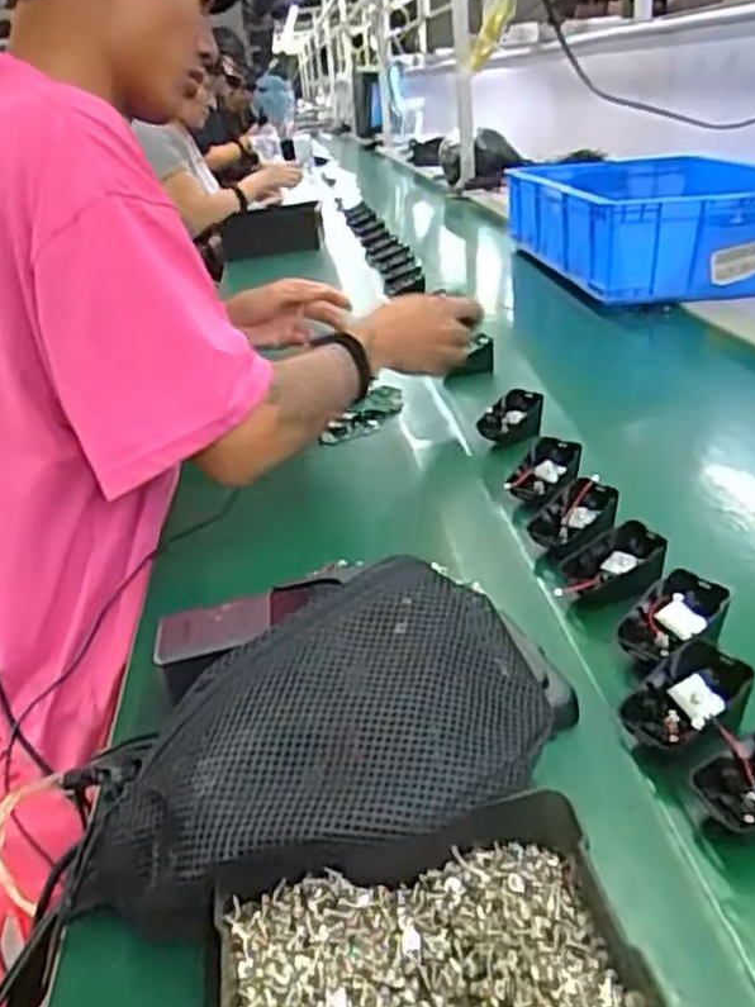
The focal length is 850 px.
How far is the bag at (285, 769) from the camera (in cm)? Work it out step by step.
Endpoints: (74, 904), (542, 681)
True size: about 24.2 cm
Size in pixels = sqrt((542 - 74)^2 + (904 - 681)^2) = 518 px
Depth = focal length * true size / size in pixels = 850 * 24.2 / 518 = 39.7 cm
